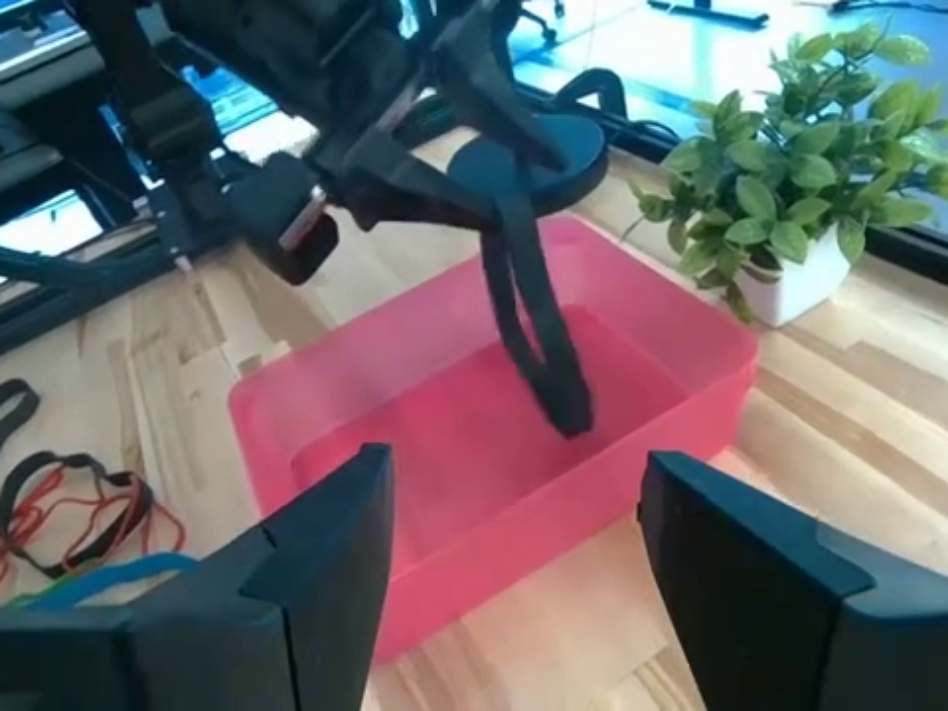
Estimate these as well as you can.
**Question:** If we cropped this photo down to only its left half, would the potted plant still be in it?
**Answer:** no

**Question:** For a grab at the centre of this view, which way should the robot correct to get the potted plant, right or left?
**Answer:** right

